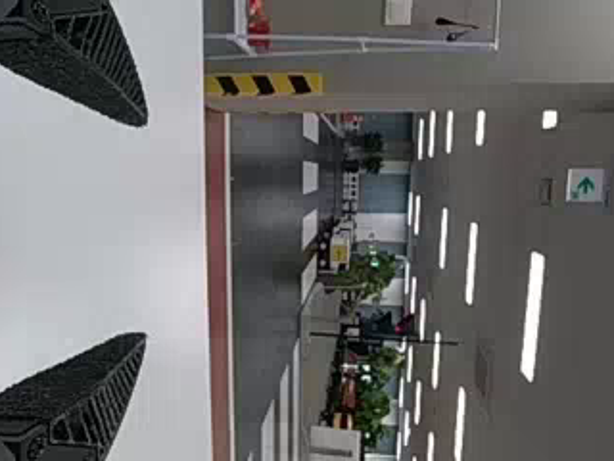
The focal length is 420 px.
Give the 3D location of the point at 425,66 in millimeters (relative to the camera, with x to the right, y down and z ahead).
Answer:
(581, -807, 2026)

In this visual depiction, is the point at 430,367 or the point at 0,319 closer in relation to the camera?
the point at 0,319

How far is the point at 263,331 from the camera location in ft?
14.35

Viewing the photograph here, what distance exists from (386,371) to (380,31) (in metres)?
8.48

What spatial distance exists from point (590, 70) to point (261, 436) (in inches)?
167.40

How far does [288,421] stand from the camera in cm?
585.1

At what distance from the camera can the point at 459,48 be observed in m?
1.87

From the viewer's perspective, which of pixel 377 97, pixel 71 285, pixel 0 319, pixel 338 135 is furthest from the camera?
pixel 338 135

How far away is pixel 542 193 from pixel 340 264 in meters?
5.72

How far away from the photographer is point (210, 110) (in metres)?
2.79

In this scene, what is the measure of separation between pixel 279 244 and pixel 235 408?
2.10 meters

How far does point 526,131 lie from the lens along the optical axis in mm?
4460

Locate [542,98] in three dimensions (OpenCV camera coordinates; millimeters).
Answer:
(1322, -740, 2303)

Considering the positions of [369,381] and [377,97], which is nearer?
[377,97]

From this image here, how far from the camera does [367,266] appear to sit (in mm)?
9451

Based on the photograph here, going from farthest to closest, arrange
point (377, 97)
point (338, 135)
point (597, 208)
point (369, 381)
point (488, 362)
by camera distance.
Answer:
1. point (338, 135)
2. point (369, 381)
3. point (488, 362)
4. point (597, 208)
5. point (377, 97)

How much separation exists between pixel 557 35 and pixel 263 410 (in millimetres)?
4136

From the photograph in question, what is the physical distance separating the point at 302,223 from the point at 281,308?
183.7cm

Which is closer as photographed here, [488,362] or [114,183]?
[114,183]

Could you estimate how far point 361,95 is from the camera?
87.09 inches

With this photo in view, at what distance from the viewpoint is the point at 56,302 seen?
1.079 feet

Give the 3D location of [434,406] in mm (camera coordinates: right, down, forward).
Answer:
(2346, 3229, 7588)

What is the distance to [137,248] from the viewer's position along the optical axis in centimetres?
44.3
